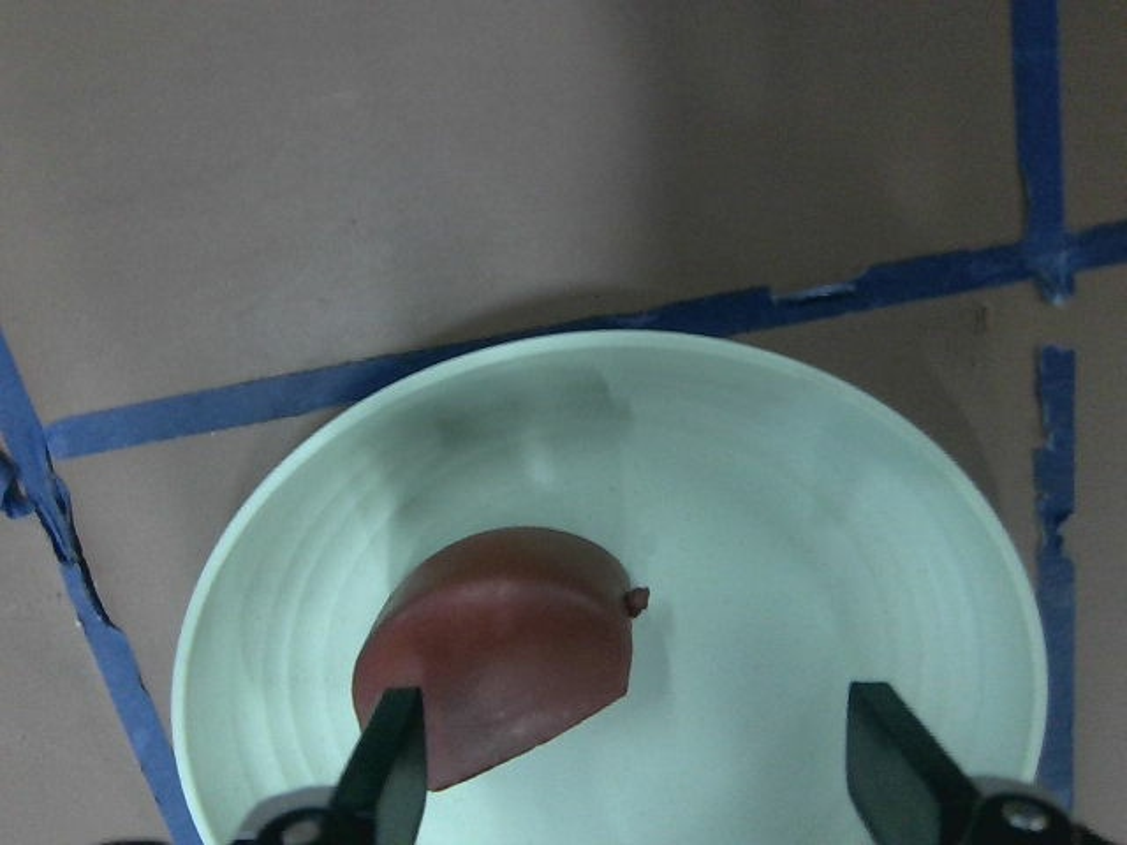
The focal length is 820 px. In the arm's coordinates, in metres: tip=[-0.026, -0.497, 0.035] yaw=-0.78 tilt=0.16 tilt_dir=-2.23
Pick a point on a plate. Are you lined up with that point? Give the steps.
Plate: pixel (816, 553)
Spot straight below the gripper: (627, 691)
Error right in the image ~ 0.048 m
Error up in the image ~ 0.014 m
Image right, in the arm's axes = (cos(yaw), sin(yaw)) = (cos(-0.78), sin(-0.78)) = (0.711, -0.703)
Image up, in the arm's axes = (-sin(yaw), cos(yaw)) = (0.703, 0.711)
Move = error right * image right + error up * image up = 0.048 * (0.711, -0.703) + 0.014 * (0.703, 0.711) = (0.044, -0.024) m
New position = tip + move = (-0.026, -0.497) + (0.044, -0.024) = (0.018, -0.521) m
Length of the move = sqrt(0.044**2 + (-0.024)**2) = 0.050 m
Lined up (within 0.02 m)? 0.050 >= 0.02, so no
